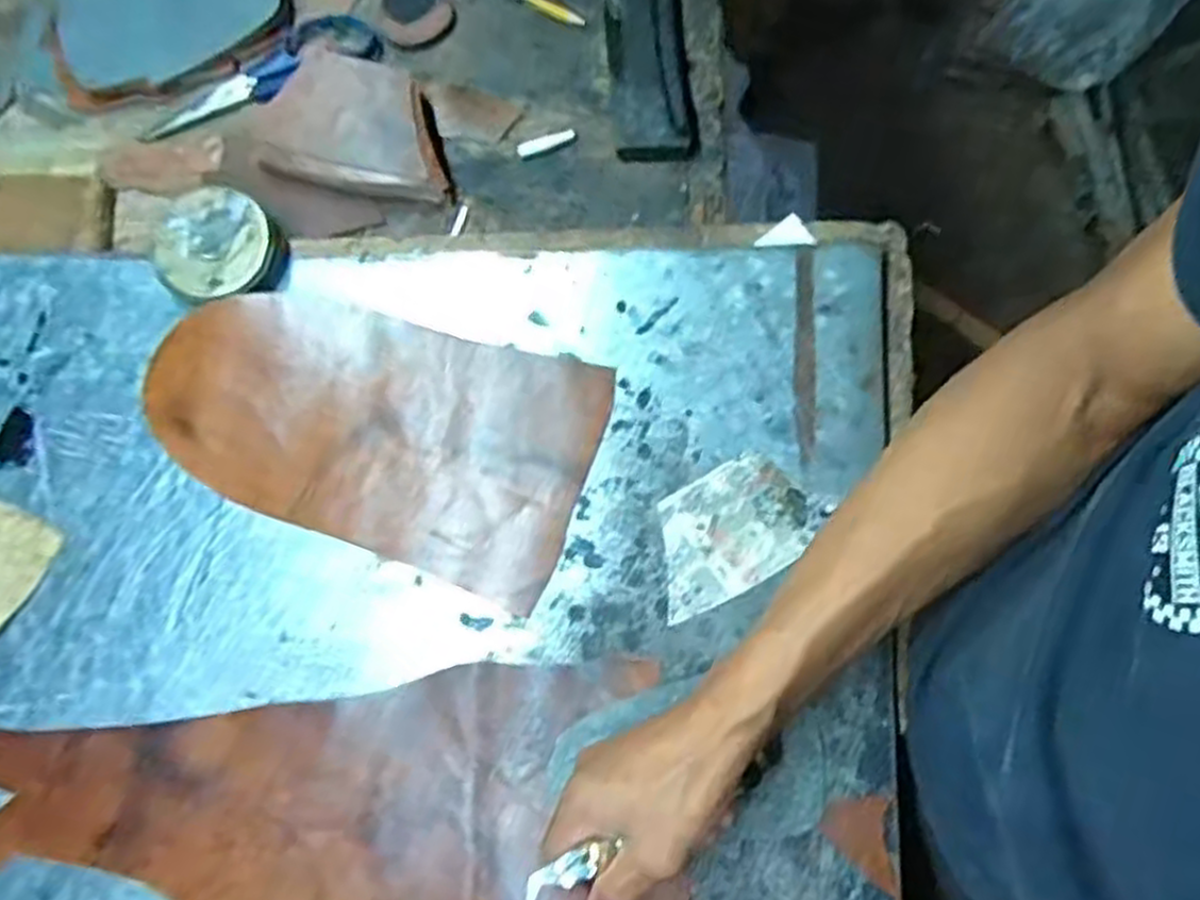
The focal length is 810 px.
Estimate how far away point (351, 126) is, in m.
0.531
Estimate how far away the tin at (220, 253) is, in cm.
51.7
